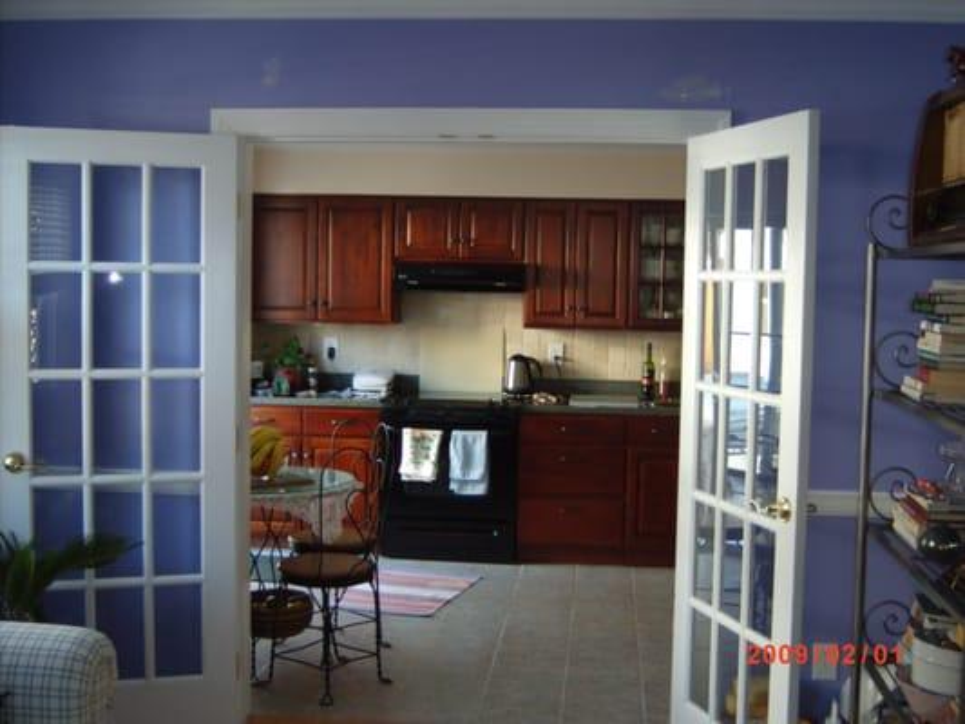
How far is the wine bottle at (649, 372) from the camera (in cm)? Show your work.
Opposite edges: (651, 342), (647, 403)
True size ~ 38.3 cm
Apparent size = sqrt((651 - 647)**2 + (403 - 342)**2) = 61 px
Focal length ~ 1040 px
Depth = focal length * true size / apparent size = 1040 * 38.3 / 61 = 653.0 cm
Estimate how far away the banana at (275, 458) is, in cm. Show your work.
Opposite edges: (280, 440), (274, 475)
True size ~ 14.5 cm
Apparent size = sqrt((280 - 274)**2 + (475 - 440)**2) = 36 px
Depth = focal length * true size / apparent size = 1040 * 14.5 / 36 = 418.9 cm
